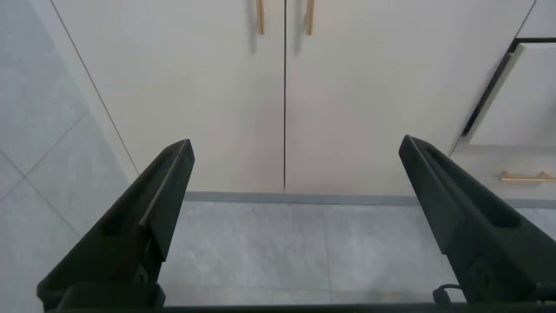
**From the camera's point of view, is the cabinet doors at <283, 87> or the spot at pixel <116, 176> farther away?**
the spot at pixel <116, 176>

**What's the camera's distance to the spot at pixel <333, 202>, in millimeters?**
around 971 mm

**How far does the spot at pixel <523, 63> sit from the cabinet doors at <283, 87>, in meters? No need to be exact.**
around 0.48 m

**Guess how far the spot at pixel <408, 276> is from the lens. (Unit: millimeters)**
around 804 mm

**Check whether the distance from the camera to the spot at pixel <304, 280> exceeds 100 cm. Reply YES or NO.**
NO

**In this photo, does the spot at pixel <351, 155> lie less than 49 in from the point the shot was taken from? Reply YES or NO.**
YES

